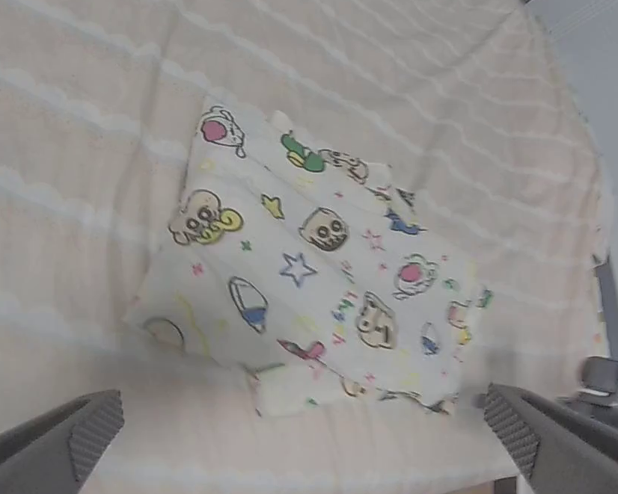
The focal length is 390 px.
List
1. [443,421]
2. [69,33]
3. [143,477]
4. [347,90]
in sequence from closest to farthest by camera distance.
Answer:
[143,477], [69,33], [443,421], [347,90]

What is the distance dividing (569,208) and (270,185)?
609mm

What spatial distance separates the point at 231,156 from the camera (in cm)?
28.4

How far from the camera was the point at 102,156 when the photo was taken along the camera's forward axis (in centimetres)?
26.0

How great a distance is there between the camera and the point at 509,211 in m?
0.581

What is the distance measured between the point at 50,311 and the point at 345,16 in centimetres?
51.0

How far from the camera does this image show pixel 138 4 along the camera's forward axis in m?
0.307

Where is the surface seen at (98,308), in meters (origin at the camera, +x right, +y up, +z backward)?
(-0.137, -0.042, -0.235)

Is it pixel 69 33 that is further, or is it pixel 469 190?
pixel 469 190

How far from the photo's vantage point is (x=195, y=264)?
0.822ft

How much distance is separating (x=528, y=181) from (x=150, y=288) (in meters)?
0.633

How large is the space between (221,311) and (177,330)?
31mm

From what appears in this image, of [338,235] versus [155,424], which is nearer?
[155,424]

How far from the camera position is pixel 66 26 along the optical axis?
0.262 metres

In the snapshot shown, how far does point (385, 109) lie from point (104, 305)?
39.7cm

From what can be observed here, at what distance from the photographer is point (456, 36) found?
683mm

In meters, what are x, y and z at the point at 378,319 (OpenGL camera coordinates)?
(0.058, -0.061, -0.319)

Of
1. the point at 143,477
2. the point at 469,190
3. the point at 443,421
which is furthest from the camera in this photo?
the point at 469,190

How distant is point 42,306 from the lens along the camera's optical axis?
0.215 meters

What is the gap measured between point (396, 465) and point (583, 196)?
61.2 centimetres

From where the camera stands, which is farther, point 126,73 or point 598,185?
point 598,185

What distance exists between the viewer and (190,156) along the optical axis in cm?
28.2

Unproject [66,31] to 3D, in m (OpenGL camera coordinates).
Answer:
(-0.205, 0.178, -0.262)
